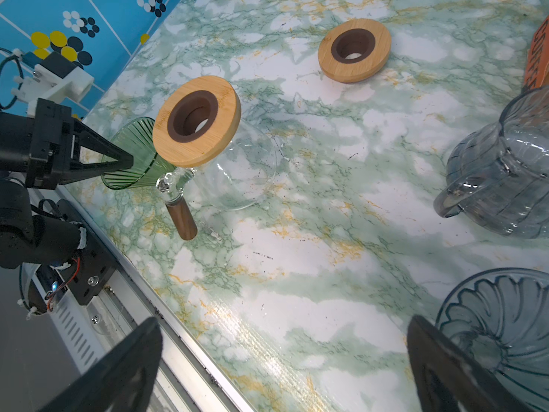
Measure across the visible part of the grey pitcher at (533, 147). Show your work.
Real size ≈ 12.0 cm
Opposite edges: (522, 237), (542, 87)
Size in the image = √((542 − 522)² + (237 − 87)²) = 151 px
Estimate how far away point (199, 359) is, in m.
0.289
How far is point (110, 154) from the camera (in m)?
0.332
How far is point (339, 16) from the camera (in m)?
0.421
